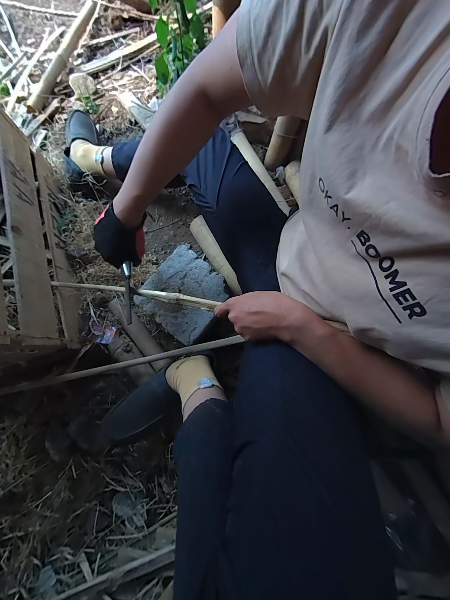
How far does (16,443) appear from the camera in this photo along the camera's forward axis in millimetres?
538

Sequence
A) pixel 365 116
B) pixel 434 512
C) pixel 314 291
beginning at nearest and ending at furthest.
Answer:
pixel 365 116 → pixel 314 291 → pixel 434 512

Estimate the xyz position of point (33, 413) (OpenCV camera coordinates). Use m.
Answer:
(-0.494, 0.292, 0.557)

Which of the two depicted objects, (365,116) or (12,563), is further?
(12,563)

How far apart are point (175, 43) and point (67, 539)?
4.077 ft

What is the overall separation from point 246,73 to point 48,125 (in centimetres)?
88.3

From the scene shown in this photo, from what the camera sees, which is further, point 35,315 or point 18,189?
point 18,189

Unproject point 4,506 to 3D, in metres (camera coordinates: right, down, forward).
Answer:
(-0.506, 0.475, 0.497)

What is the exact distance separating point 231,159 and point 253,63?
0.25m

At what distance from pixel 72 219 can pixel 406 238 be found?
0.77m

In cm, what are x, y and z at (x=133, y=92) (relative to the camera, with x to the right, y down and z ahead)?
(-34.1, -77.7, 81.0)

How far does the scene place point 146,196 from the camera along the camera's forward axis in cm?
37.7

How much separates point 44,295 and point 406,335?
640 millimetres

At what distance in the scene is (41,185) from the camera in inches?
24.30

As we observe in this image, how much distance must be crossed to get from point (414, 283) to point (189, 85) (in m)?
0.37

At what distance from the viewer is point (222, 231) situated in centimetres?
48.1

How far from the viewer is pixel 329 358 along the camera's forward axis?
29.4cm

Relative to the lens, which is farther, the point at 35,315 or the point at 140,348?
the point at 140,348

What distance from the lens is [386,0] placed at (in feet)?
0.48

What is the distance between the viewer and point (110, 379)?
598 millimetres

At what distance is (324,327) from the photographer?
0.956 feet

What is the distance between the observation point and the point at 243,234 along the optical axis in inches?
18.96

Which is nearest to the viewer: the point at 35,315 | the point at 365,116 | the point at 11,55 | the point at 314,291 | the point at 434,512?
the point at 365,116
